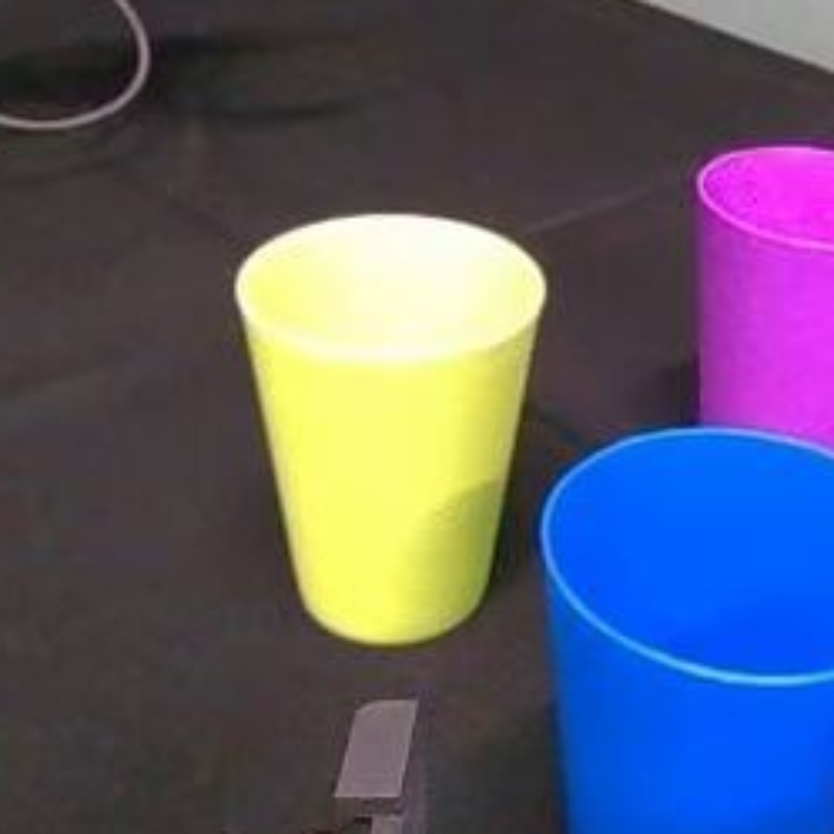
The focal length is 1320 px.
### For the log: distance between the blue cup at x=748, y=591 and the yellow-green cup at x=390, y=323?
about 0.111m

### the yellow-green cup at x=390, y=323, width
about 0.051m

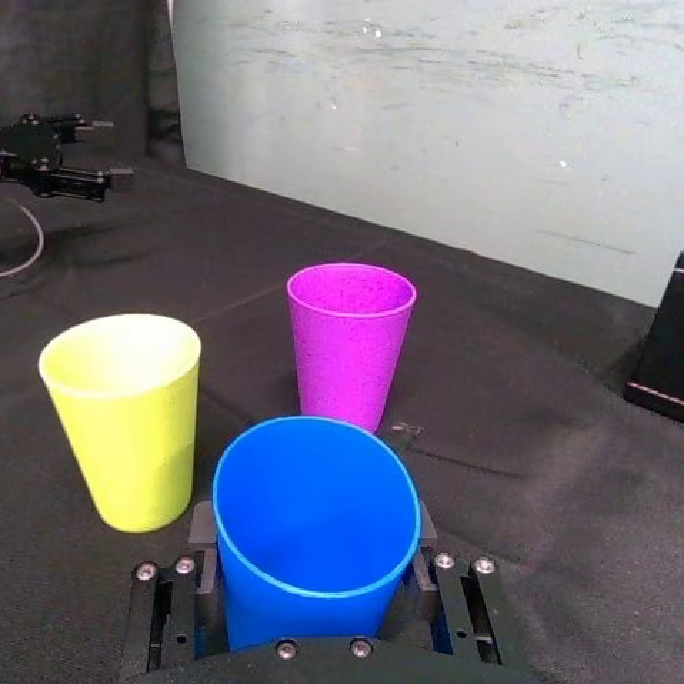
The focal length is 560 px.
### For the log: distance between the purple cup at x=364, y=326 and the blue cup at x=317, y=509?
about 0.096m

